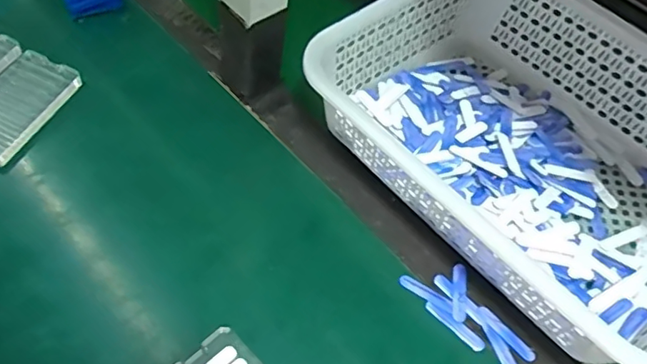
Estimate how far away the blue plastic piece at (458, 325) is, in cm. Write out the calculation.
Edge pixels: (426, 301), (483, 350)
Physical span ≈ 5.7 cm
Span in pixels = √((483 − 426)² + (350 − 301)²) = 75 px
Focal length ≈ 550 px
Depth = focal length × physical span / span in pixels = 550 × 5.7 / 75 = 41.8 cm
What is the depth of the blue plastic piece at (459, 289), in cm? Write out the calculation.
Edge pixels: (459, 264), (459, 321)
Physical span ≈ 4.6 cm
Span in pixels = 321 − 264 = 57 px
Depth = focal length × physical span / span in pixels = 550 × 4.6 / 57 = 44.4 cm
